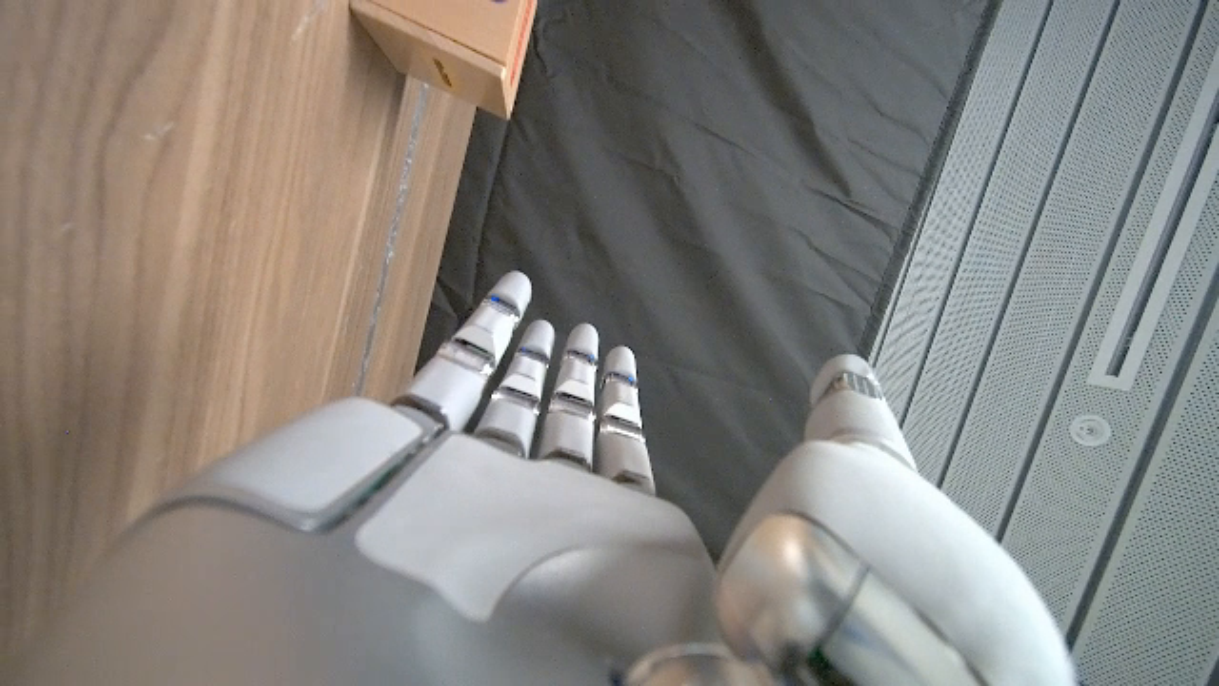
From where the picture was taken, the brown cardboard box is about 26.1 centimeters away.
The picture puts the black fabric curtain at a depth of 76.5 centimeters.
